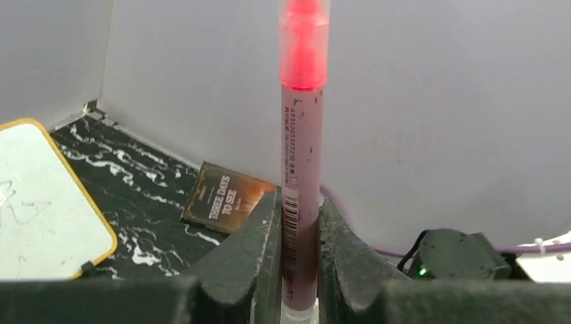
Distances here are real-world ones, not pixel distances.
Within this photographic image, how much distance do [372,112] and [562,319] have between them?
70.8 centimetres

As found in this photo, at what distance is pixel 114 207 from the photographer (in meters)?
0.69

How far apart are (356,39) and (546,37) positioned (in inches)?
10.82

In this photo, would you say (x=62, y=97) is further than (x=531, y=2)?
Yes

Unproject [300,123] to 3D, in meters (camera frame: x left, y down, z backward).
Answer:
(-0.004, -0.010, -0.108)

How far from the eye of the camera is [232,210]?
2.485ft

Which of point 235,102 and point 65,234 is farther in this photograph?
point 235,102

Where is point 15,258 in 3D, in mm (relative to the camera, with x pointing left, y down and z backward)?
(306, 109, -498)

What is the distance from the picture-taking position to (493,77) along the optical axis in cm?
63.3

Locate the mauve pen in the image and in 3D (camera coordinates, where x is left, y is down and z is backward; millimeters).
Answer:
(302, 140), at (-4, -6, -110)

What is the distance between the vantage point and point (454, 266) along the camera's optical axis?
11.99 inches

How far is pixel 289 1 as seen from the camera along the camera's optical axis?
9.6 cm

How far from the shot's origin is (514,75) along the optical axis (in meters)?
0.62

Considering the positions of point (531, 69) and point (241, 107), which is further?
point (241, 107)

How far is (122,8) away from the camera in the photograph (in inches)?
31.41

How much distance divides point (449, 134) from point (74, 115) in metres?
0.69

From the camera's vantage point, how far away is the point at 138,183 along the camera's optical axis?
0.75m

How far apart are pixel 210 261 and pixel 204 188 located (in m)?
0.70
